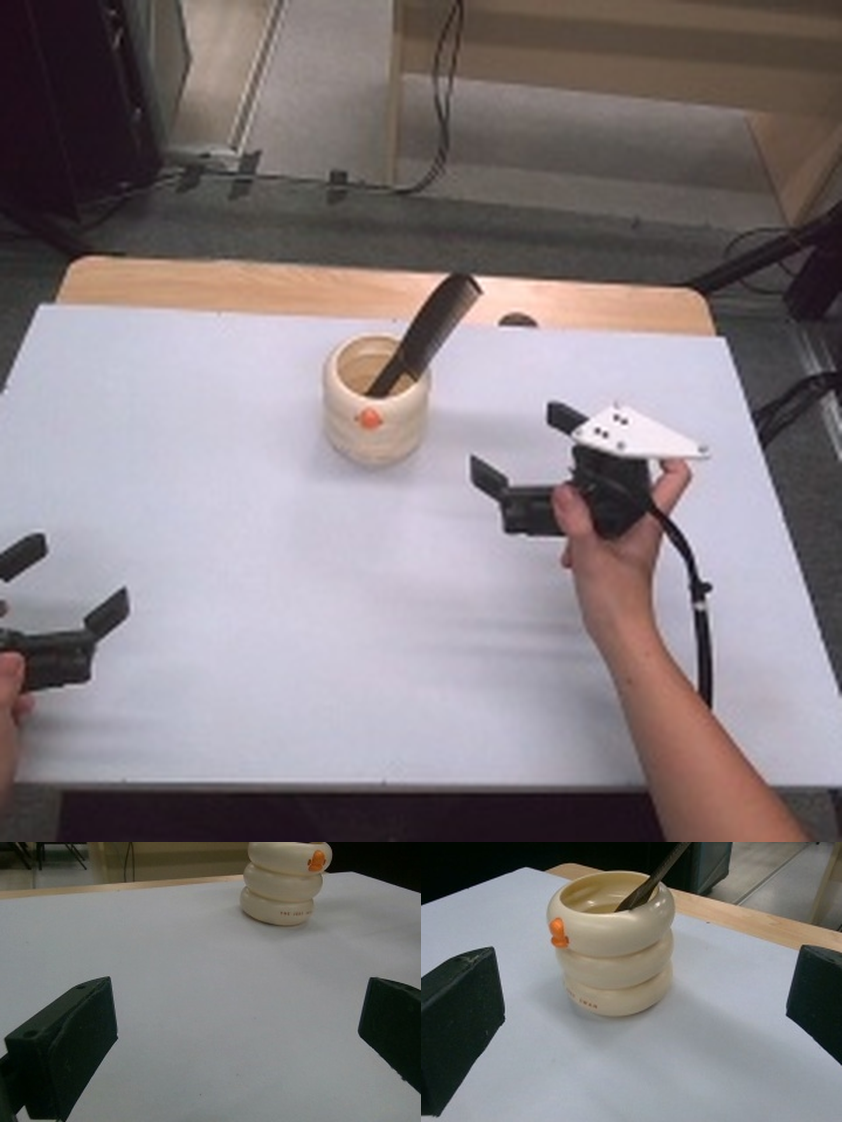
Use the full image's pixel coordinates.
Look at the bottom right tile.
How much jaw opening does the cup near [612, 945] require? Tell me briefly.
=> I'd put it at 0.098 m.
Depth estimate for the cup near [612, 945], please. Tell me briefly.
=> Estimated at 0.205 m.
